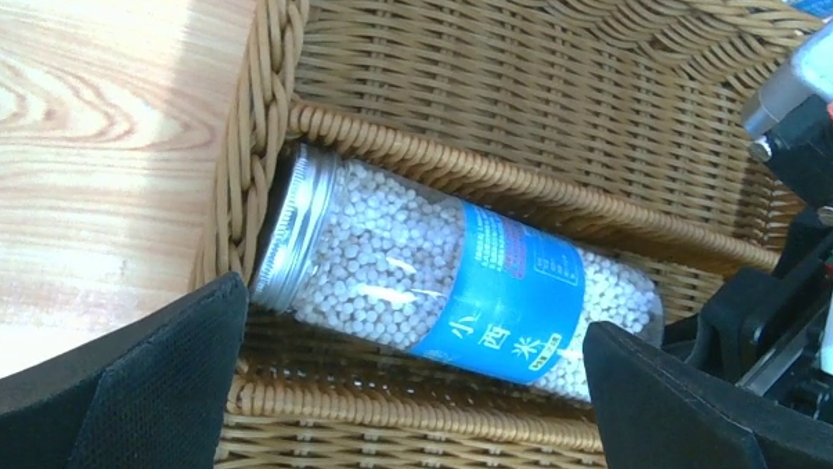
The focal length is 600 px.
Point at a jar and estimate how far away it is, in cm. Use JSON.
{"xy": [400, 267], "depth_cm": 19.3}
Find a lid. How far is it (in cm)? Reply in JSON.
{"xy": [287, 262], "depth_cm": 18.1}
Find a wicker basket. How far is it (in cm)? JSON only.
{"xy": [515, 54], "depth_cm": 26.4}
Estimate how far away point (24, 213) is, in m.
0.211
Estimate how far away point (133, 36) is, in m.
0.222
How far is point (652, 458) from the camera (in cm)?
10.9
